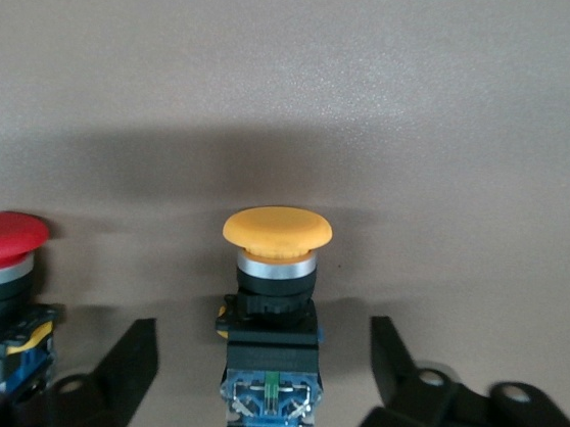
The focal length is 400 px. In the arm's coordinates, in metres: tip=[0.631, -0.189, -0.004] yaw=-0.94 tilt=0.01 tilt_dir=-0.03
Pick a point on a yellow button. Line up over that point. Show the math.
Yellow button: pixel (277, 285)
Going straight down, the gripper lands at: (263, 327)
Gap right in the picture ≈ 0.007 m
Gap up in the picture ≈ 0.026 m
Picture right, in the arm's axes = (cos(yaw), sin(yaw)) = (cos(-0.94), sin(-0.94)) = (0.590, -0.808)
Picture up, in the arm's axes = (-sin(yaw), cos(yaw)) = (0.808, 0.590)
Move = gap right × picture right + gap up × picture up = 0.007 × (0.590, -0.808) + 0.026 × (0.808, 0.590) = (0.025, 0.010) m
Target = tip + move = (0.631, -0.189) + (0.025, 0.010) = (0.656, -0.179) m
Length of the move = √(0.025² + 0.010²) = 0.027 m
Lined up before the move (within 0.02 m)? 0.027 ≥ 0.02, so no
